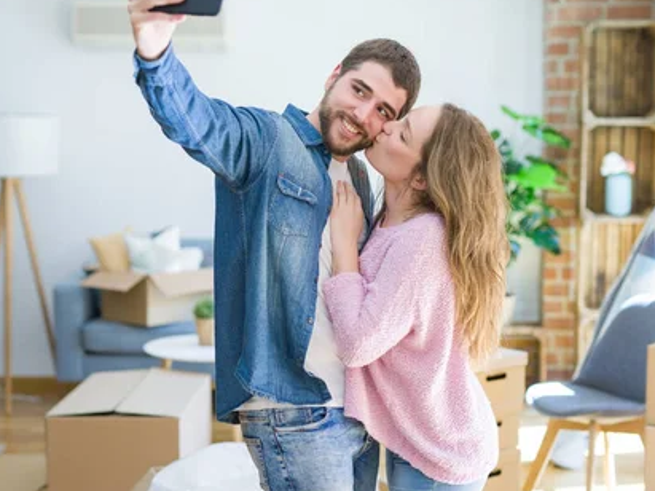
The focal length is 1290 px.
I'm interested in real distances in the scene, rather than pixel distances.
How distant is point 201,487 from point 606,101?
157 inches

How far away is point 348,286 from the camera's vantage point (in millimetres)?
2070

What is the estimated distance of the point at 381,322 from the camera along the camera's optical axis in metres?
2.03

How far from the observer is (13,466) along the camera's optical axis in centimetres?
532

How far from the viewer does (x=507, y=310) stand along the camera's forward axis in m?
6.32

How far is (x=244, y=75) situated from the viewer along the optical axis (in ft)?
22.6

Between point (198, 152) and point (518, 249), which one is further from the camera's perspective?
point (518, 249)

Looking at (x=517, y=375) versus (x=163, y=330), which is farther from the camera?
(x=163, y=330)

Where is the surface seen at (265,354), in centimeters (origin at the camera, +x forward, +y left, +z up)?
(204, 10, -17)

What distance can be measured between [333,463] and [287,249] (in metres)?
0.35

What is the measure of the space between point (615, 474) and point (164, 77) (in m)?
3.75

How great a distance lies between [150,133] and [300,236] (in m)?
4.97

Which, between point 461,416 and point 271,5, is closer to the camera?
point 461,416

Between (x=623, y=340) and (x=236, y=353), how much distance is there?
8.40 ft

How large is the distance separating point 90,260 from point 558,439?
9.26ft

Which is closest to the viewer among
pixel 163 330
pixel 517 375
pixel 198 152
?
pixel 198 152

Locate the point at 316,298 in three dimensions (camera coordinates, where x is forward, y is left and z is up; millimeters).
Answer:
(2090, 18, -86)

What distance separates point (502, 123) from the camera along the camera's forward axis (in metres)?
6.89

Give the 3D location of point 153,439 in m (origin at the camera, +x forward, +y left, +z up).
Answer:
(4.41, 0.59, -0.66)

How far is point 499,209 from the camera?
2.13 metres

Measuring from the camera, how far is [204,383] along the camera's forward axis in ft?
16.2

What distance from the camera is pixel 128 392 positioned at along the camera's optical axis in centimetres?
472

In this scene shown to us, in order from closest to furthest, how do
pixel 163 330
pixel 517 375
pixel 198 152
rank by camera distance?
1. pixel 198 152
2. pixel 517 375
3. pixel 163 330
